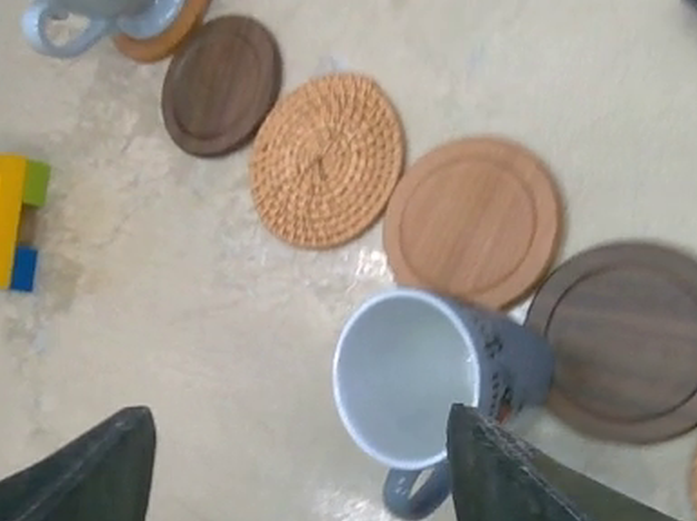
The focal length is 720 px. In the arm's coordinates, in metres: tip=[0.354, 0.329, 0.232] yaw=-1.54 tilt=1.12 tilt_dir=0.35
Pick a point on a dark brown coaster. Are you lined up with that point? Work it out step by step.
Dark brown coaster: at (641, 326)
Where the gripper would land, going straight down: (549, 434)
Offset right in the picture ≈ 0.043 m
Offset up in the picture ≈ 0.046 m
Picture right, in the arm's axes = (cos(yaw), sin(yaw)) = (cos(-1.54), sin(-1.54)) = (0.031, -1.000)
Picture up, in the arm's axes = (-sin(yaw), cos(yaw)) = (1.000, 0.031)
Move = offset right × picture right + offset up × picture up = 0.043 × (0.031, -1.000) + 0.046 × (1.000, 0.031) = (0.047, -0.042) m
Goal = tip + move = (0.354, 0.329) + (0.047, -0.042) = (0.401, 0.287) m
Distance to move = √(0.047² + (-0.042)²) = 0.063 m
Lined up (within 0.02 m)? 0.063 ≥ 0.02, so no
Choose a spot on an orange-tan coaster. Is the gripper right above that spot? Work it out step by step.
Orange-tan coaster: at (473, 230)
Where the gripper would land, going straight down: (549, 434)
Offset right in the picture ≈ -0.029 m
Offset up in the picture ≈ 0.099 m
Picture right, in the arm's axes = (cos(yaw), sin(yaw)) = (cos(-1.54), sin(-1.54)) = (0.031, -1.000)
Picture up, in the arm's axes = (-sin(yaw), cos(yaw)) = (1.000, 0.031)
Move = offset right × picture right + offset up × picture up = -0.029 × (0.031, -1.000) + 0.099 × (1.000, 0.031) = (0.098, 0.032) m
Goal = tip + move = (0.354, 0.329) + (0.098, 0.032) = (0.452, 0.361) m
Distance to move = √(0.098² + 0.032²) = 0.103 m
Lined up (within 0.02 m)? 0.103 ≥ 0.02, so no
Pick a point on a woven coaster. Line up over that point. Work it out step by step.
Woven coaster: at (328, 145)
Where the gripper would land, going straight down: (549, 434)
Offset right in the picture ≈ -0.108 m
Offset up in the picture ≈ 0.158 m
Picture right, in the arm's axes = (cos(yaw), sin(yaw)) = (cos(-1.54), sin(-1.54)) = (0.031, -1.000)
Picture up, in the arm's axes = (-sin(yaw), cos(yaw)) = (1.000, 0.031)
Move = offset right × picture right + offset up × picture up = -0.108 × (0.031, -1.000) + 0.158 × (1.000, 0.031) = (0.155, 0.113) m
Goal = tip + move = (0.354, 0.329) + (0.155, 0.113) = (0.509, 0.442) m
Distance to move = √(0.155² + 0.113²) = 0.192 m
Already lined up (within 0.02 m)? 0.192 ≥ 0.02, so no
